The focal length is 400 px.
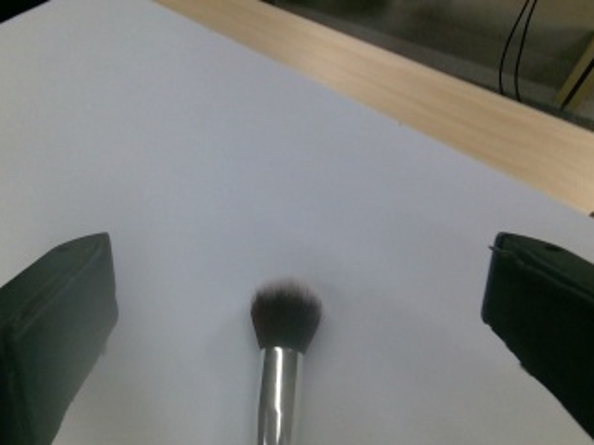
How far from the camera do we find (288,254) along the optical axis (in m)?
0.230

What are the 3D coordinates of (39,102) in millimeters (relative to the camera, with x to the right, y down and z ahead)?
(-208, -97, 308)

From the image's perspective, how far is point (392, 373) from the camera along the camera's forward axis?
19.3 cm

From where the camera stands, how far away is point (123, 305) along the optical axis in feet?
0.688

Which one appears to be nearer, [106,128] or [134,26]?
[106,128]

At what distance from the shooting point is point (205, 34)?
36.4cm

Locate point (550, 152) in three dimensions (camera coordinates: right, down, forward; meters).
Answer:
(0.180, -0.050, 0.302)

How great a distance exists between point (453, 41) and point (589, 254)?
1476 mm

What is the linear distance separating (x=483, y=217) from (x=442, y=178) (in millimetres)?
35

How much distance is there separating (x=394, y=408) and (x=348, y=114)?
0.657ft

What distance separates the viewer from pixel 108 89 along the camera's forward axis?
1.040ft

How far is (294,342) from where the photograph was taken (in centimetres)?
18.1

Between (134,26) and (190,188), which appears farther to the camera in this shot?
(134,26)

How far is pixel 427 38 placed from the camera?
4.944 ft

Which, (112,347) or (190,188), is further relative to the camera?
(190,188)

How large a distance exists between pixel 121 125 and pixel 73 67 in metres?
0.099

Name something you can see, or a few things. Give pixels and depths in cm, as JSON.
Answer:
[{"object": "bristles", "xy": [286, 316], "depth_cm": 18.2}]

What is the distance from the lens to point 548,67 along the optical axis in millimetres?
1368
